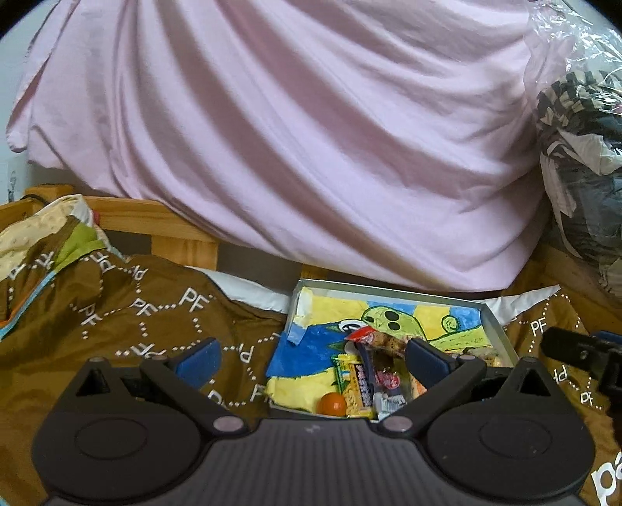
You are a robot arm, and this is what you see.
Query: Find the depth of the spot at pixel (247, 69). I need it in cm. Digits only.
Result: 36.3
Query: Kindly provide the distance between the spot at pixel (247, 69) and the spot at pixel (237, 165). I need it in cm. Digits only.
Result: 16.3
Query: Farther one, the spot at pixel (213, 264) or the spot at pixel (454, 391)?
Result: spot at pixel (213, 264)
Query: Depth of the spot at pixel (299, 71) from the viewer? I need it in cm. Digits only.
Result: 37.1
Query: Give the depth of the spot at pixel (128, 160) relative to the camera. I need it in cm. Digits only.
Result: 39.7
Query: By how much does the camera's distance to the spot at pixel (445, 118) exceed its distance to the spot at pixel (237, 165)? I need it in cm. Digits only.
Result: 6.6
